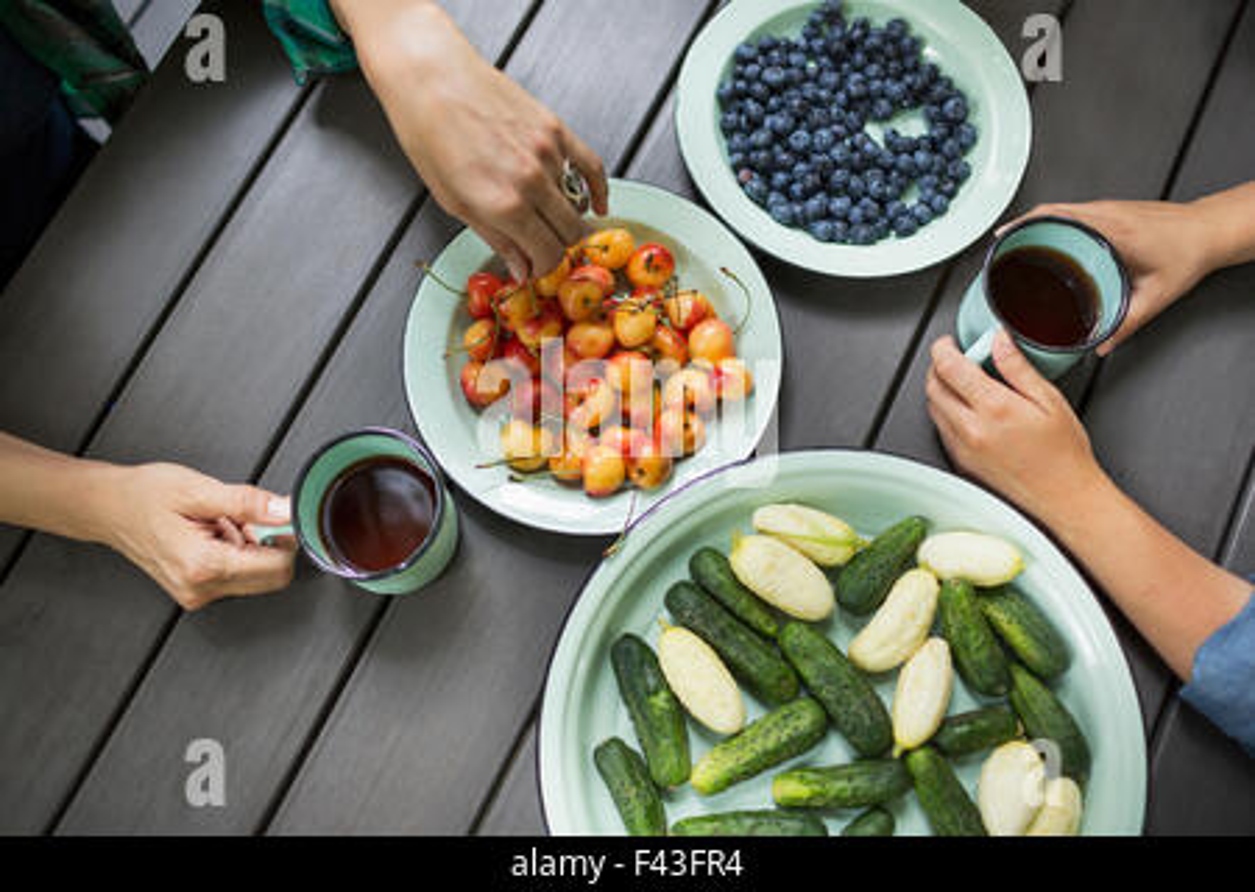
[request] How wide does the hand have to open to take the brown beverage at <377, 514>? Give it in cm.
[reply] 7.1
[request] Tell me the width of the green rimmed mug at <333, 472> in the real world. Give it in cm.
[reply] 8.8
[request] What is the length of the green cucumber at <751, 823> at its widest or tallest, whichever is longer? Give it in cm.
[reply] 8.2
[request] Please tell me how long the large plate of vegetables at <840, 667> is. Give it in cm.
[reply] 32.6
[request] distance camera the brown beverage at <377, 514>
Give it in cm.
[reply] 62.9
